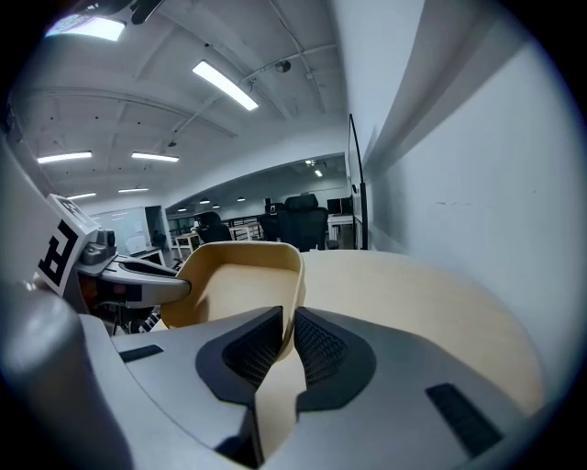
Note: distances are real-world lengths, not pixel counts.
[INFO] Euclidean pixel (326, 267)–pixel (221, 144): 462 cm
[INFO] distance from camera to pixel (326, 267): 58 cm
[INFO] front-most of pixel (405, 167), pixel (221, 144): pixel (405, 167)
